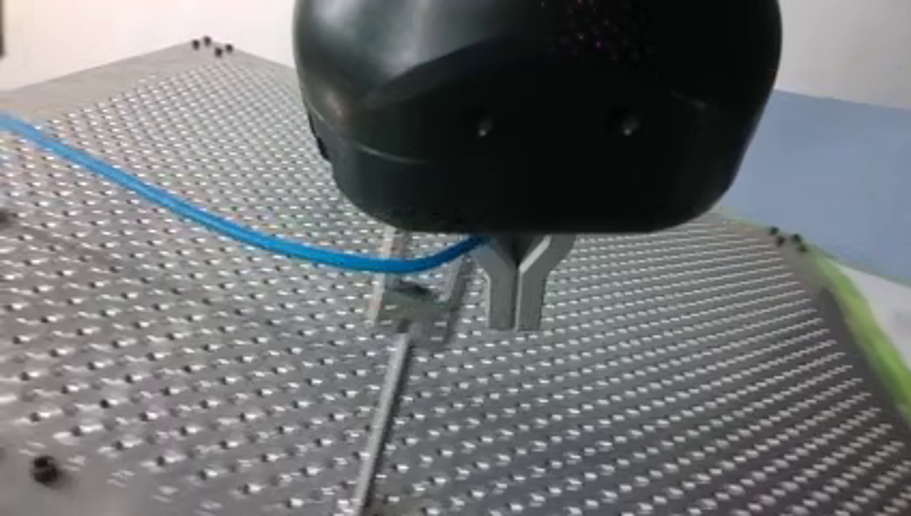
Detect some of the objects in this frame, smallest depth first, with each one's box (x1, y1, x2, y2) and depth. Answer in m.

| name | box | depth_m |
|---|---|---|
| gray metal bracket | [367, 228, 475, 346] | 0.241 |
| thin metal rod | [348, 333, 413, 516] | 0.263 |
| black screw | [30, 456, 62, 486] | 0.269 |

